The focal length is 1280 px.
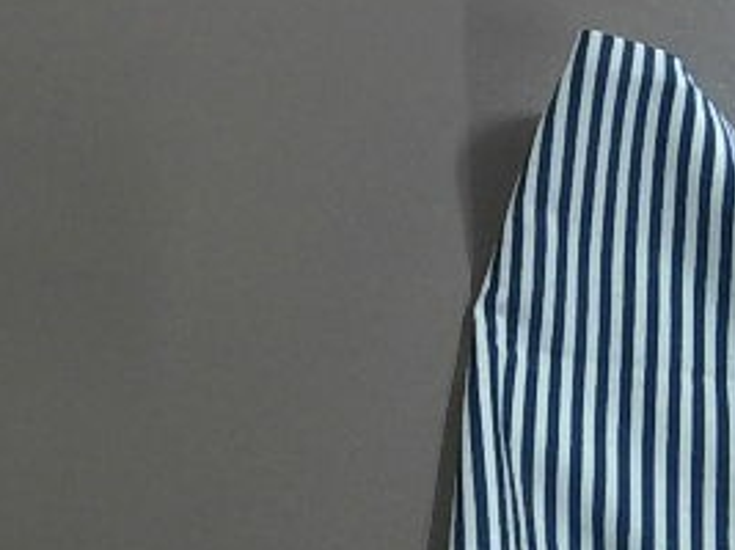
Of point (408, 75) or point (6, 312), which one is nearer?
point (6, 312)

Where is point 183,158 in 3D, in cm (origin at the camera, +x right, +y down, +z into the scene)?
(-4.9, -3.1, 33.7)

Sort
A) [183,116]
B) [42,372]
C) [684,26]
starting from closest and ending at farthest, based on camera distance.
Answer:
[42,372], [183,116], [684,26]

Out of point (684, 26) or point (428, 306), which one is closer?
point (428, 306)

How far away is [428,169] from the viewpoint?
0.351 meters

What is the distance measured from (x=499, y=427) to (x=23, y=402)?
11.8 cm

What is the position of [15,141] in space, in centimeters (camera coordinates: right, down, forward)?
(-9.0, -3.4, 32.9)

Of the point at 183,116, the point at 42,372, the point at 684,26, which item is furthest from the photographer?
the point at 684,26

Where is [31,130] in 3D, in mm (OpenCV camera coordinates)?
(-87, -37, 331)

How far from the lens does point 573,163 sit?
35.2 centimetres

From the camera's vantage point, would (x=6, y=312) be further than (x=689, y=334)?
No

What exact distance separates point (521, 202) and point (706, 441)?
0.079 metres

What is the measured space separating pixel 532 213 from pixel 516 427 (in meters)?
0.058

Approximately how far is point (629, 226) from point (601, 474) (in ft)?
0.220

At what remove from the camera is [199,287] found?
32.9 centimetres

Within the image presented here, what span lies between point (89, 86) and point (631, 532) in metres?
0.182

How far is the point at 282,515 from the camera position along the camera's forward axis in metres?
0.319

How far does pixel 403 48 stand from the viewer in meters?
0.359

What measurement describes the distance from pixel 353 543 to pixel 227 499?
3.3 cm

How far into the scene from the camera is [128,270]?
32.6cm

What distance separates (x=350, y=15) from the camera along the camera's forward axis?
0.358 meters

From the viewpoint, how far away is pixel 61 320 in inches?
12.60

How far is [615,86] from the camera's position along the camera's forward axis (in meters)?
0.354
